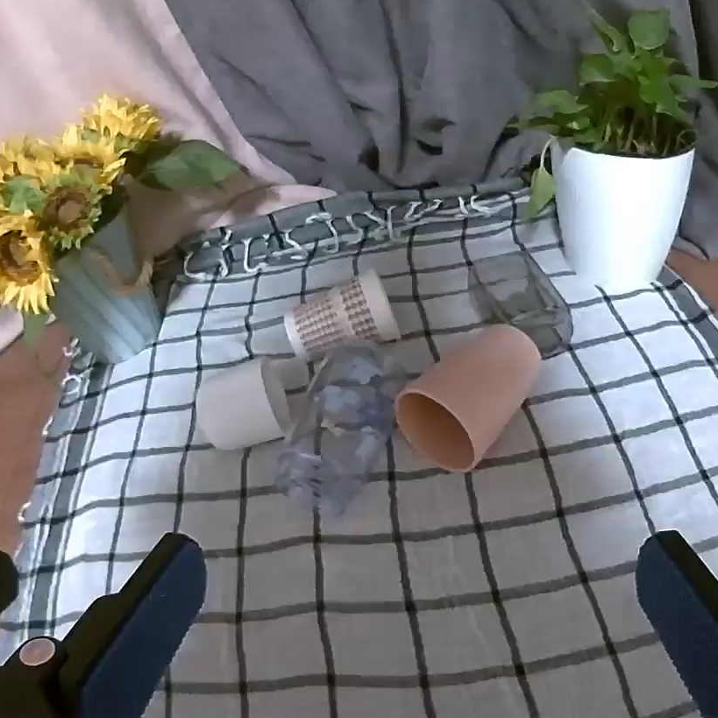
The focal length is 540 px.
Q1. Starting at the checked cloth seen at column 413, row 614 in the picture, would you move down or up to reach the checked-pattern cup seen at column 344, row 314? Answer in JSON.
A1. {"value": "up"}

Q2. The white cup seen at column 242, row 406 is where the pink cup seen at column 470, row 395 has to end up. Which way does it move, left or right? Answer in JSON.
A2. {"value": "left"}

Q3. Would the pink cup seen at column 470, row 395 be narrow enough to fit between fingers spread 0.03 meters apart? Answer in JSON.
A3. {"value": false}

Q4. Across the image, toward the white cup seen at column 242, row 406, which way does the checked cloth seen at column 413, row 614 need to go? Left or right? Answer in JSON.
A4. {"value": "left"}

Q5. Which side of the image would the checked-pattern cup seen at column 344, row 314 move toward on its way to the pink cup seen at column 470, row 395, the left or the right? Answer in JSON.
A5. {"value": "right"}

